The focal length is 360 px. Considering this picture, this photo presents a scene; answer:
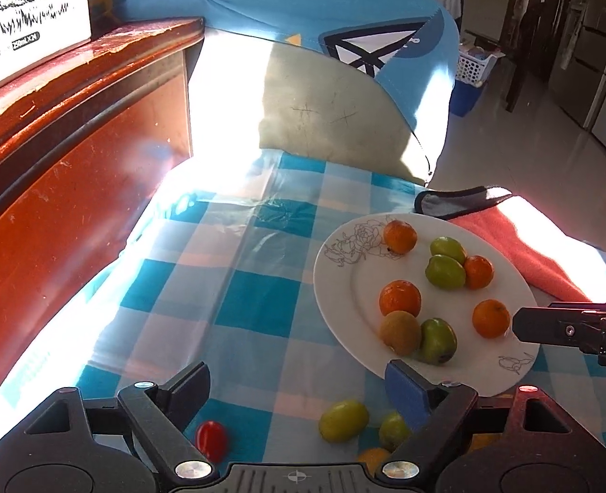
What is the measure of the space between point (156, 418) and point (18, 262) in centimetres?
19.2

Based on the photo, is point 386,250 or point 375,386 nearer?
point 375,386

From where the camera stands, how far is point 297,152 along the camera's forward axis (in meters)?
0.440

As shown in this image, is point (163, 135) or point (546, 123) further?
point (546, 123)

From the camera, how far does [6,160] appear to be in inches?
6.07

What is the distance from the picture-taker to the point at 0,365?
163 mm

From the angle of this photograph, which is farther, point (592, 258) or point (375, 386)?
point (592, 258)

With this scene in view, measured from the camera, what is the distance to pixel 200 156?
42.5 centimetres

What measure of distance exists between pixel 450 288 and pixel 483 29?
179.84 inches

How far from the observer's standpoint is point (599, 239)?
3.436ft

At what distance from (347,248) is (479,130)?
157.5 centimetres

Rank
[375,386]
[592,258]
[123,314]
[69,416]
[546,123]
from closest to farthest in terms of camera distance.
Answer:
[69,416], [375,386], [123,314], [592,258], [546,123]

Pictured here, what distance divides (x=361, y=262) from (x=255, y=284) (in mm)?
93

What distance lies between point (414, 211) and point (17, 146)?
375 mm

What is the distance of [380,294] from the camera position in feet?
0.849

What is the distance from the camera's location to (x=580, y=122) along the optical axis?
2.158 m

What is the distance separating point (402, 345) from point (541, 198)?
130.2cm

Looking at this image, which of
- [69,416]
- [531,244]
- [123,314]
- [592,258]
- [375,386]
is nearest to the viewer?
[69,416]

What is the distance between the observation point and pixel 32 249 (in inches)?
7.65

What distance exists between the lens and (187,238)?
32.1cm

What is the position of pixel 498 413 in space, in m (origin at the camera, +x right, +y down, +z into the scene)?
(0.052, 0.043, 0.076)

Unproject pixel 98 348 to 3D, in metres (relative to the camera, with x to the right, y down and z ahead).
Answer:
(-0.152, 0.073, 0.224)

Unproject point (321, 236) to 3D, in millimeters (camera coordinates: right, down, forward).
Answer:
(18, -10, 337)
